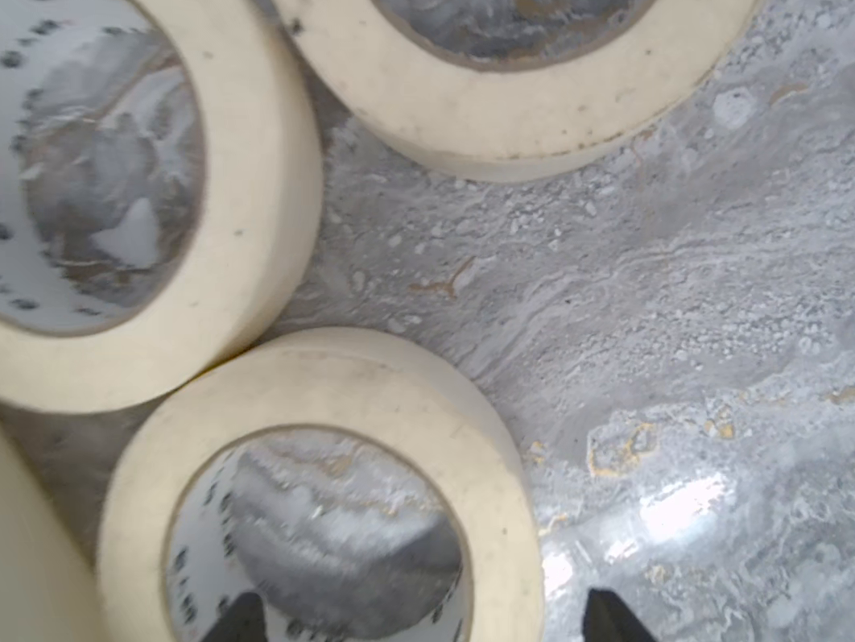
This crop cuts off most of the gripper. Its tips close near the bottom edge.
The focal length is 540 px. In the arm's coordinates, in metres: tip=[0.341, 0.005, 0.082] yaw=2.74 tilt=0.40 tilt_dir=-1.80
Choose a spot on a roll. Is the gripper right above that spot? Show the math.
Roll: at (72, 128)
Where the gripper would land: (445, 532)
Offset right in the picture ~ -0.115 m
Offset up in the picture ~ 0.098 m
Picture right, in the arm's axes = (cos(yaw), sin(yaw)) = (cos(2.74), sin(2.74)) = (-0.920, 0.391)
Picture up, in the arm's axes = (-sin(yaw), cos(yaw)) = (-0.391, -0.920)
Move = offset right * picture right + offset up * picture up = -0.115 * (-0.920, 0.391) + 0.098 * (-0.391, -0.920) = (0.067, -0.135) m
Target = tip + move = (0.341, 0.005) + (0.067, -0.135) = (0.408, -0.130) m
Distance to move = sqrt(0.067**2 + (-0.135)**2) = 0.151 m
Lined up (within 0.02 m)? 0.151 >= 0.02, so no
